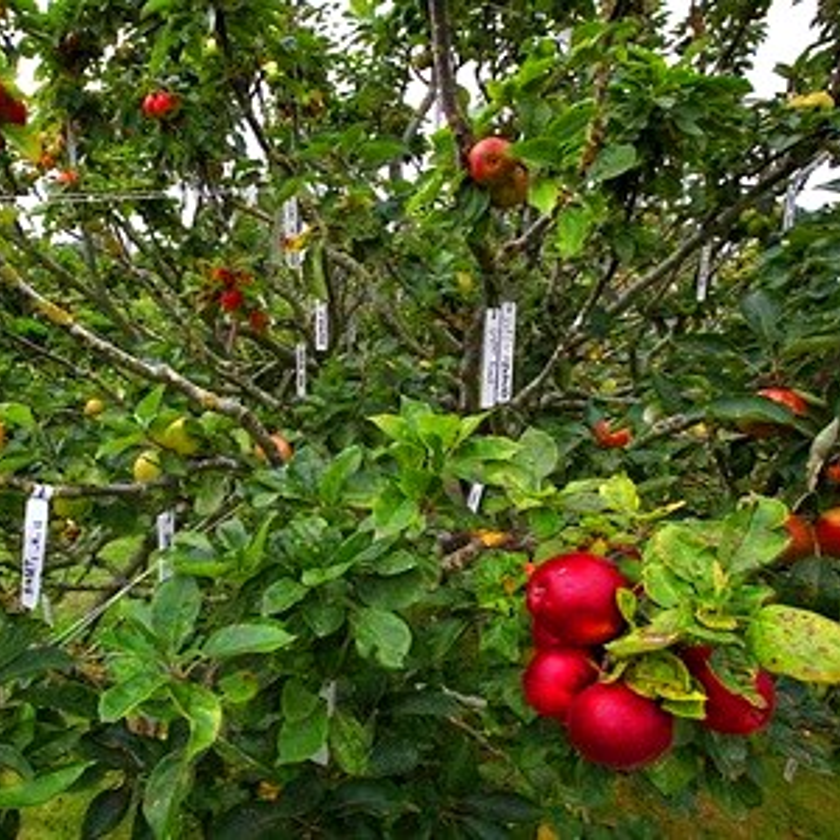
How wide is the ripe red apple seen at (x=620, y=726), for grasping purposes?
a: 3 centimetres
b: 7 centimetres
c: 1 centimetre
d: 14 centimetres
=> b: 7 centimetres
Any idea how wide the hanging label tag seen at (x=35, y=547) is? Round it.
=> 2 centimetres.
Between the hanging label tag seen at (x=35, y=547) and the apple cluster seen at (x=614, y=701), who has larger size in reality?
a: the apple cluster
b: the hanging label tag
=> a: the apple cluster
From the ripe red apple seen at (x=620, y=726), how far is the hanging label tag seen at (x=35, y=547)?
a: 28 centimetres
b: 54 centimetres
=> b: 54 centimetres
Please report the distance between the lens and the ripe red apple seen at (x=620, y=726).
a: 35 centimetres
b: 62 centimetres
=> b: 62 centimetres
